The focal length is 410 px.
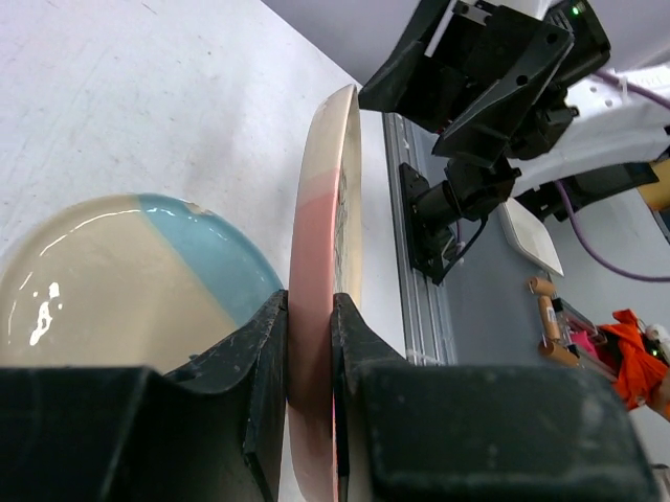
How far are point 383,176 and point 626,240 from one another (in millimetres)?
2016

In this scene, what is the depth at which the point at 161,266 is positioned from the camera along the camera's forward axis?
11.83 inches

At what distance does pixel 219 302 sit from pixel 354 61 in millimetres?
565

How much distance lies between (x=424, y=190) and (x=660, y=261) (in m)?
1.932

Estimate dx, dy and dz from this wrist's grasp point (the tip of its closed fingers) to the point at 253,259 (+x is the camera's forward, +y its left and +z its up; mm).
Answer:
(213, 59, 12)

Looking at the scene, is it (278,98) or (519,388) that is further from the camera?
(278,98)

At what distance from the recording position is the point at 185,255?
31.9 cm

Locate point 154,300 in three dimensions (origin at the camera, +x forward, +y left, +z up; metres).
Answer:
(0.285, 0.120, -0.032)

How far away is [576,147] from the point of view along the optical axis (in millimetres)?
487

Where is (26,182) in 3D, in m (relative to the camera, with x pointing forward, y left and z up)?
(0.268, 0.199, 0.048)

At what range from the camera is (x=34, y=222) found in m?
0.261

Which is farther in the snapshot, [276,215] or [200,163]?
[276,215]

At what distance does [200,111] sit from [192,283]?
0.194 metres

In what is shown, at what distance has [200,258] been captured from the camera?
32.6cm

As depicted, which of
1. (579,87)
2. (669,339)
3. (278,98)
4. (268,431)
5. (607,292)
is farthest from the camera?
(607,292)

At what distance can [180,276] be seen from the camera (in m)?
0.308

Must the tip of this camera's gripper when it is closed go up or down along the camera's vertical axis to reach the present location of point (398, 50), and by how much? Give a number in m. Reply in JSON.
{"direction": "up", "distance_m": 0.167}

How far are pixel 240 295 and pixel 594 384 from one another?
1.043ft

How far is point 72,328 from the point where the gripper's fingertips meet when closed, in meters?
0.177

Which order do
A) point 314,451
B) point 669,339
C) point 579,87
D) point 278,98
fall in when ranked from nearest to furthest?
point 314,451
point 579,87
point 278,98
point 669,339

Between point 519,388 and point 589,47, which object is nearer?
point 519,388

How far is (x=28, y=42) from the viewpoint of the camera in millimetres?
313

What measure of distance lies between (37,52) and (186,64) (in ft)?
0.466

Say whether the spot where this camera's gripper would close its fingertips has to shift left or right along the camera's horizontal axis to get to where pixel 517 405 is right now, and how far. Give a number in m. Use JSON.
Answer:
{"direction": "right", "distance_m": 0.020}

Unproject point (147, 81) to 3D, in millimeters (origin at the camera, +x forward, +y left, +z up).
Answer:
(378, 167, 161)

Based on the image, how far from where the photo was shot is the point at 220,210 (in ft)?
1.220

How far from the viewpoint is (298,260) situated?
0.406 ft
